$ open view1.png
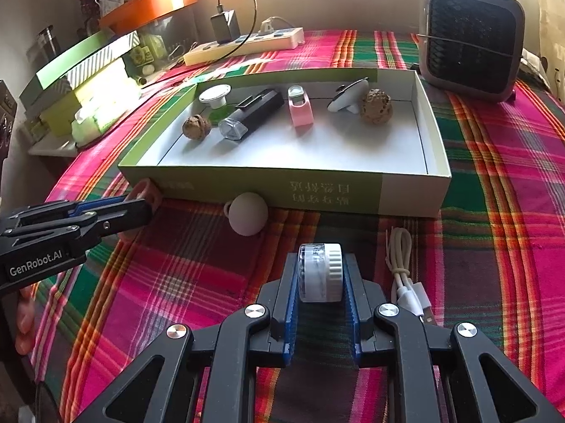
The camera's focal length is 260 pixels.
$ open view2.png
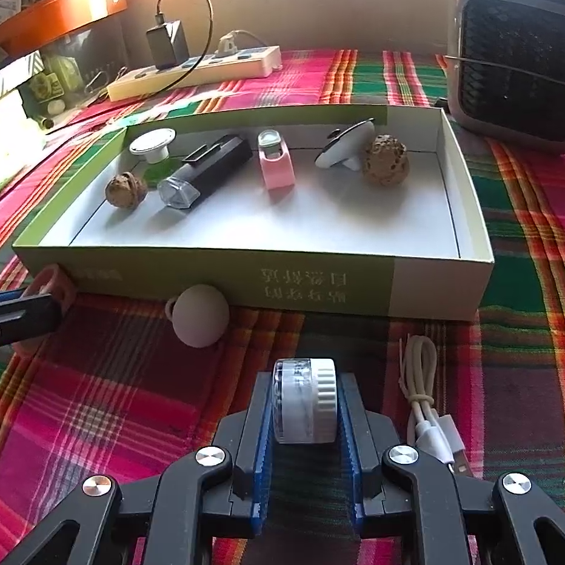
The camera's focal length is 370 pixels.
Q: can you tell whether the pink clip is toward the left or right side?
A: left
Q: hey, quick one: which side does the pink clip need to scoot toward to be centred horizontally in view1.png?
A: right
